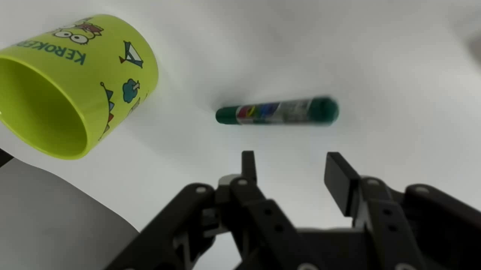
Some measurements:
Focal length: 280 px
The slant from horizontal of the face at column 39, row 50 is 88 degrees.
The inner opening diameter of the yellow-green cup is 3in.
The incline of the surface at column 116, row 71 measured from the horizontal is 88 degrees.
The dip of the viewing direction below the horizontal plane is 48 degrees.
